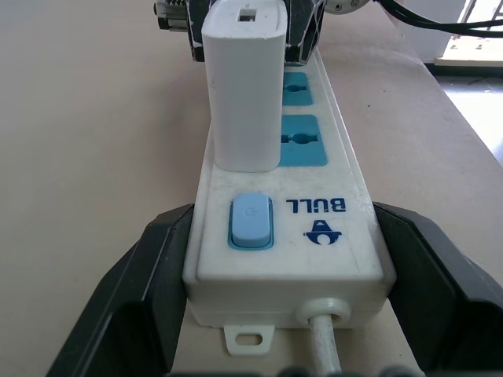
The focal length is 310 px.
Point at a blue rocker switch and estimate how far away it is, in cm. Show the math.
Pixel: (250, 221)
Endpoints: (229, 220), (272, 220)
Size in the image = 272 - 229 = 43 px
Actual size ~ 1.2 cm
Depth = focal length * actual size / size in the image = 310 * 1.2 / 43 = 8.7 cm
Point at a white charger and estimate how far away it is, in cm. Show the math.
Pixel: (245, 86)
Endpoints: (208, 86), (282, 86)
Size in the image = 282 - 208 = 74 px
Actual size ~ 2.2 cm
Depth = focal length * actual size / size in the image = 310 * 2.2 / 74 = 9.2 cm
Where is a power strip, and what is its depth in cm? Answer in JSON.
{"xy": [330, 164], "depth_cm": 11.3}
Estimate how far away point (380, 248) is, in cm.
8.6
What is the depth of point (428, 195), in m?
0.150
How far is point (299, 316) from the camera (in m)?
0.090
